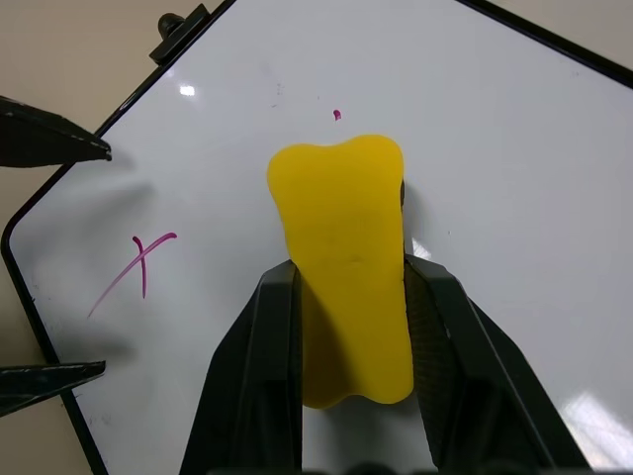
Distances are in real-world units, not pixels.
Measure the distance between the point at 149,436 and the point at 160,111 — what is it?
12.3cm

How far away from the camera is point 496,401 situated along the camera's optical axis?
2.41 inches

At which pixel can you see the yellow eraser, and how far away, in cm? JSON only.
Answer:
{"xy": [341, 228], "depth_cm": 9.4}

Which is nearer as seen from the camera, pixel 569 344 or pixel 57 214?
pixel 569 344

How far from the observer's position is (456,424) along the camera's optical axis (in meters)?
0.066

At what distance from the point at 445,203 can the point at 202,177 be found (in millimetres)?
88

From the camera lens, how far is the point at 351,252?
0.302 feet

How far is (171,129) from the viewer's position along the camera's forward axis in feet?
0.518

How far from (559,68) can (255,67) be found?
0.347 ft

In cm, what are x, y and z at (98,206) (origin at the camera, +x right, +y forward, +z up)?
(-8.7, 15.8, 1.2)

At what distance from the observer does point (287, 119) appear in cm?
14.4

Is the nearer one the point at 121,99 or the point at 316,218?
the point at 316,218

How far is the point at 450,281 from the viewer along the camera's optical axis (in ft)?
0.256

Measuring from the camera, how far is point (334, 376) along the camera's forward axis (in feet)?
0.304

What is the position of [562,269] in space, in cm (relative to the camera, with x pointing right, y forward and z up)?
(6.8, 10.5, -0.9)

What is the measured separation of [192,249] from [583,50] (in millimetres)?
142

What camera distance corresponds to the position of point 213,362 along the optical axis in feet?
0.222

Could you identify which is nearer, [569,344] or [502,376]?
[502,376]
